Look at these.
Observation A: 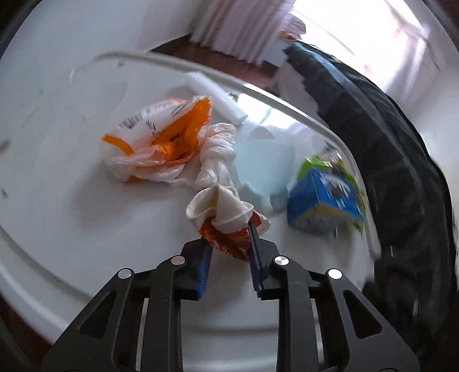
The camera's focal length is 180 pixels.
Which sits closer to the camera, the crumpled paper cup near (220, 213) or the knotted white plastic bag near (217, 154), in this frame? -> crumpled paper cup
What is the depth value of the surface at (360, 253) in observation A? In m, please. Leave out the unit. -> 0.208
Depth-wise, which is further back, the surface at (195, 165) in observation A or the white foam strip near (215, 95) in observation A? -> white foam strip near (215, 95) in observation A
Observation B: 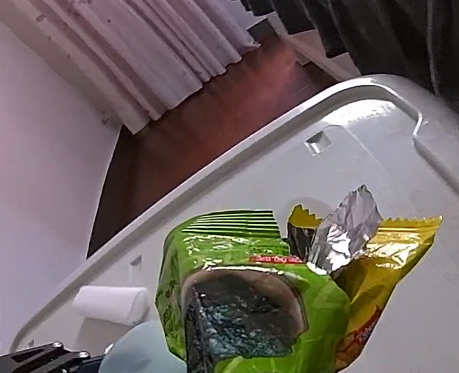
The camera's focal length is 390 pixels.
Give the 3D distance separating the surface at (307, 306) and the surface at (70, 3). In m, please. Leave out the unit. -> 2.016
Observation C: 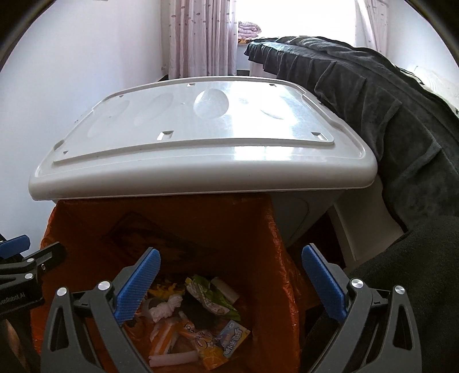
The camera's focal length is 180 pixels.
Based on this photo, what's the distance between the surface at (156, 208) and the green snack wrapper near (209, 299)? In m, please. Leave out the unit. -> 0.230
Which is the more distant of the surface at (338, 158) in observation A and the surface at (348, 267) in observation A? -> surface at (338, 158) in observation A
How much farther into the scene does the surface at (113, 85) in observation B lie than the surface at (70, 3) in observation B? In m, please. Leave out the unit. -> 0.272
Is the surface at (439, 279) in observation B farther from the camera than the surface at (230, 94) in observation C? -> No
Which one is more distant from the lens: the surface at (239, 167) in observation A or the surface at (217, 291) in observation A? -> surface at (239, 167) in observation A
